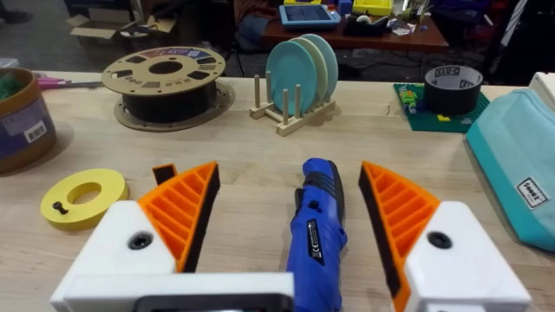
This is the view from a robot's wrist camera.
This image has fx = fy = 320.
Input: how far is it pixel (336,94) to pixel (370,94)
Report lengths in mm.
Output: approximately 67 mm
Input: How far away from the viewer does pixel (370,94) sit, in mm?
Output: approximately 607 mm
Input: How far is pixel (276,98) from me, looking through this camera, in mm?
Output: approximately 543 mm
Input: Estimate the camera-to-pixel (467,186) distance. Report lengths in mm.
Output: approximately 412 mm
